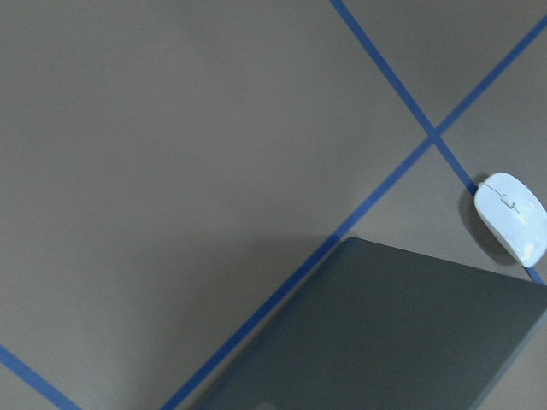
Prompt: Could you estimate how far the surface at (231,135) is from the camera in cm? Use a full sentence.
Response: The range from the camera to the surface at (231,135) is 33.2 centimetres.

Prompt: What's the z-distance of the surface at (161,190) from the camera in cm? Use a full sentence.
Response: From the lens, the surface at (161,190) is about 31.8 centimetres away.

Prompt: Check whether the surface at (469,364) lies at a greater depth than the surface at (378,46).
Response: Nope.

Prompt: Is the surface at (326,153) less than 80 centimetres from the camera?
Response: Yep.

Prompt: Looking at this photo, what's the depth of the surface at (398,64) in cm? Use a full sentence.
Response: The depth at the surface at (398,64) is 37.8 centimetres.

